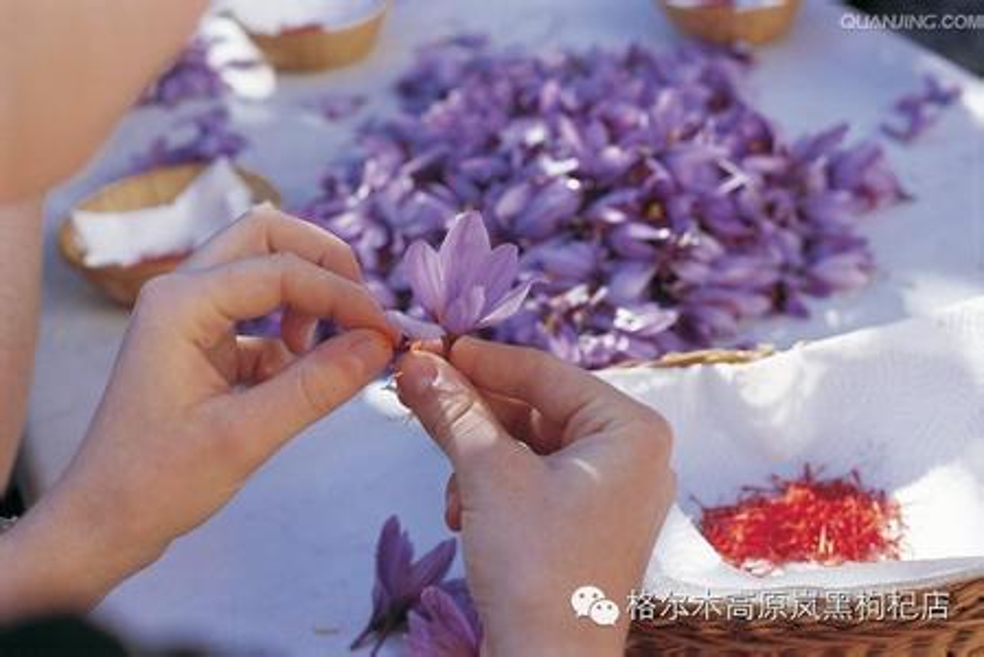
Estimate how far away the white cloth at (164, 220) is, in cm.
102.6
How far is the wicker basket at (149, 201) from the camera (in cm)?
106.7
